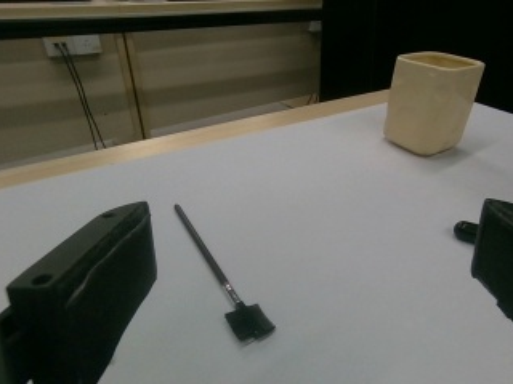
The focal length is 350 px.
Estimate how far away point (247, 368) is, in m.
0.20
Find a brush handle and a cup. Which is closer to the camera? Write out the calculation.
Brush handle: pixel (212, 261), depth ≈ 26.9 cm
Cup: pixel (435, 76), depth ≈ 37.9 cm
Depths: 26.9 < 37.9
Closer: brush handle
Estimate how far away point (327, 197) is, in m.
0.35
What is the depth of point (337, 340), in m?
0.22
